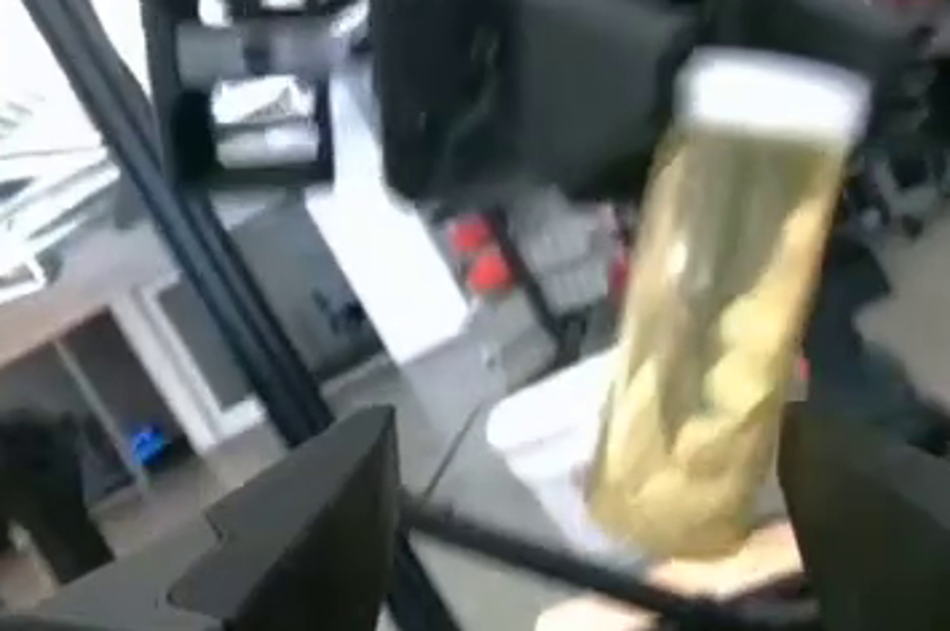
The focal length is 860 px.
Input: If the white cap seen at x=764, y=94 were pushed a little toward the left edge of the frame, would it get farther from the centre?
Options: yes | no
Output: no
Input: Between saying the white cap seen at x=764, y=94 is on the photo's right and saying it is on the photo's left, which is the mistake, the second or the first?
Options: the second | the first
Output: the second
